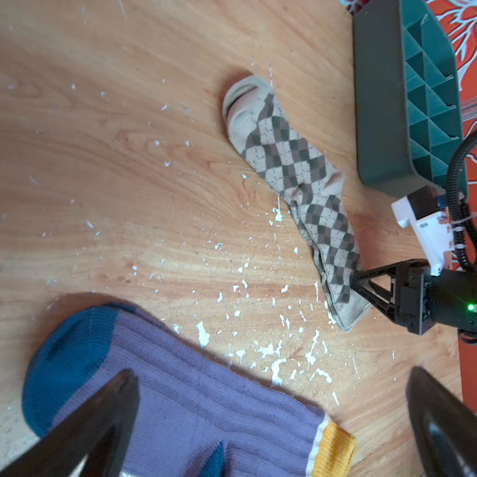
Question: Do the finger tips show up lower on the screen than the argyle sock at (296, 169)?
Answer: yes

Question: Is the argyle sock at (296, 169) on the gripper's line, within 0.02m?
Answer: no

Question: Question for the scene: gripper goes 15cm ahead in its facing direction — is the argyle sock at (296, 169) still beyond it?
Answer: yes

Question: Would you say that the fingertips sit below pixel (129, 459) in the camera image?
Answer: no

